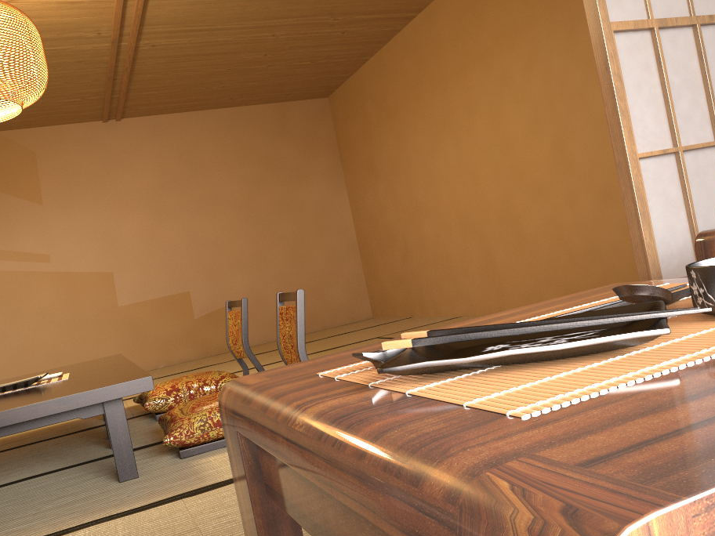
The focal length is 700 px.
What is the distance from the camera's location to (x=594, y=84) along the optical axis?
13.3ft

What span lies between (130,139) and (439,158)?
3.16 meters

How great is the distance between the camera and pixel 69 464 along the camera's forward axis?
298 cm

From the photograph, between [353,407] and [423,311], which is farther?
[423,311]

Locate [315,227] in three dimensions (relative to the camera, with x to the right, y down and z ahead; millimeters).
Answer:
(-456, -438, 7556)

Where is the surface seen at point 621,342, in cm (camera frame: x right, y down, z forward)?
(15, 4, 40)

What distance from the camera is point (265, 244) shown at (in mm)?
7329

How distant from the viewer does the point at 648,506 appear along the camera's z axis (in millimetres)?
199

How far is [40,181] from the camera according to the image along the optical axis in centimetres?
656

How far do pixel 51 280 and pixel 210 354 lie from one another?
1.67 m

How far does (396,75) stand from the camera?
6200 mm

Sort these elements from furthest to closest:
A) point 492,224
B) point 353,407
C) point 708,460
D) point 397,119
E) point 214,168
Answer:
1. point 214,168
2. point 397,119
3. point 492,224
4. point 353,407
5. point 708,460

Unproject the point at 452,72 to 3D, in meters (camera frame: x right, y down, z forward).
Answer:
(0.73, -1.50, 5.37)

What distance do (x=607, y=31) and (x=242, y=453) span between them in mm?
1332

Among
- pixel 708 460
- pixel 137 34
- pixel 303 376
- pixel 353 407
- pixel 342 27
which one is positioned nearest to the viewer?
pixel 708 460

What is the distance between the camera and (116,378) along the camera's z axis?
262 centimetres

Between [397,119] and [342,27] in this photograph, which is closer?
[342,27]

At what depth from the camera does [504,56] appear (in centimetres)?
476

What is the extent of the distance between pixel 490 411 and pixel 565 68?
4274 mm

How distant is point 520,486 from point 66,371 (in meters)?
3.72

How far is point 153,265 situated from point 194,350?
0.95 meters

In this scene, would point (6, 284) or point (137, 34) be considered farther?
point (6, 284)

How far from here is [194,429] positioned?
263 cm
